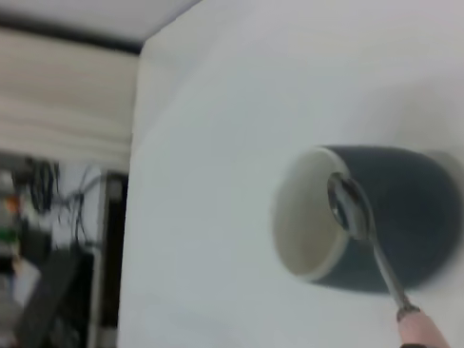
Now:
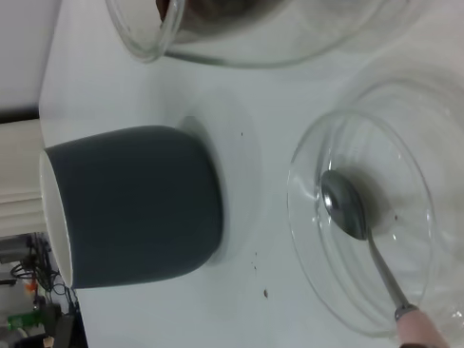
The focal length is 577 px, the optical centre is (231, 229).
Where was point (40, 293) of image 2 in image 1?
[24, 211]
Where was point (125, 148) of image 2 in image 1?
[403, 170]
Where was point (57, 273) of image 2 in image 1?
[62, 202]
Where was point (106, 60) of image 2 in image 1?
[307, 49]
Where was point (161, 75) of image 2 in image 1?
[409, 97]
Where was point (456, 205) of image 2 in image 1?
out of view
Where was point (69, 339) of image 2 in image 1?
[71, 275]
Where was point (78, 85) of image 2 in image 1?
[238, 54]
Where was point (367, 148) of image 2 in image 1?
out of view
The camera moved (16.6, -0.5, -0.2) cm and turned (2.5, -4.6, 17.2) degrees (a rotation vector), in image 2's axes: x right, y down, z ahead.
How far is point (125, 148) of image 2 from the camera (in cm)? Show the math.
Match in image 1: (403, 170)
Lens distortion: small
With the camera's turn undone = (403, 170) rotated by (-2.5, 4.6, -17.2) degrees = (431, 138)
Disparity in x = 431 - 125 = 306 px
Pixels from centre = 431 - 231 = 200 px
Depth = (focal length * move right - pixels from centre * move ahead) / disparity = (577 * 16.6 - 200 * (-0.2)) / 306 = (9578.2 - (-40)) / 306 = 9618.2 / 306 = 31.4 cm
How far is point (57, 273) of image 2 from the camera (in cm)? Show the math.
Match in image 1: (62, 202)
Lens distortion: small
With the camera's turn undone = (62, 202) rotated by (-2.5, 4.6, -17.2) degrees = (114, 270)
Disparity in x = 114 - 57 = 57 px
Pixels from centre = 114 - 231 = -117 px
Depth = (focal length * move right - pixels from centre * move ahead) / disparity = (577 * 16.6 - (-117) * (-0.2)) / 57 = (9578.2 - 23.4) / 57 = 9554.8 / 57 = 167.6 cm
